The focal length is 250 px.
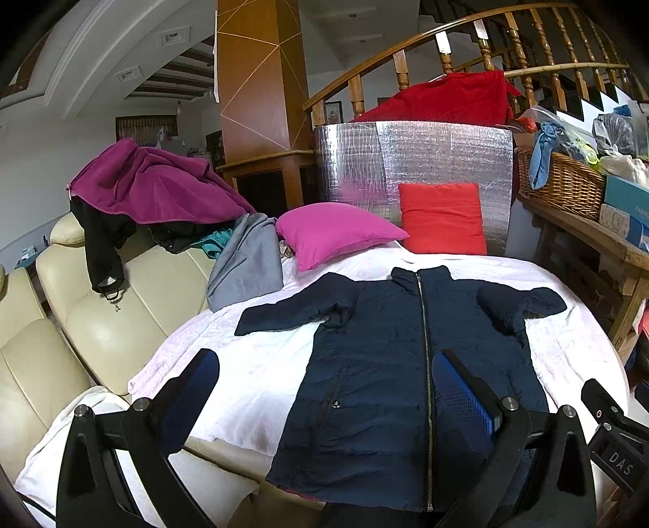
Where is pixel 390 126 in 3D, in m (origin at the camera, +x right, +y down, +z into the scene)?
(0.322, -0.714, 0.997)

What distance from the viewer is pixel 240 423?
0.36 metres

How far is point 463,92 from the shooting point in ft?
2.64

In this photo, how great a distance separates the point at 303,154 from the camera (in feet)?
3.54

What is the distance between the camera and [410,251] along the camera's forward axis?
976 mm

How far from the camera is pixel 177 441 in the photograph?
0.208 ft

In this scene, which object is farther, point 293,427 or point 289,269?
point 289,269

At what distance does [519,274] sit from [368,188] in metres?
0.82

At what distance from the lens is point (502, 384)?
321mm

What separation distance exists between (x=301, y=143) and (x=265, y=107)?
262mm

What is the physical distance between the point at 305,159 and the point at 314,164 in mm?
98

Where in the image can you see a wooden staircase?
(466, 36)

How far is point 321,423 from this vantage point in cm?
34.0

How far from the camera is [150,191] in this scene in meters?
0.58

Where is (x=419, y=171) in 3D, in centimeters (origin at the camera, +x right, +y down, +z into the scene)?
(46.9, -51.3, 106.8)

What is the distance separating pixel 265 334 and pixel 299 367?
0.15 meters

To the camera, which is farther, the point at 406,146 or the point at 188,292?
the point at 406,146

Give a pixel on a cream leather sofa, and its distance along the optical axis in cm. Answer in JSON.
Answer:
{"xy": [110, 309], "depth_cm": 45.3}

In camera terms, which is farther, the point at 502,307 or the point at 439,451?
the point at 502,307
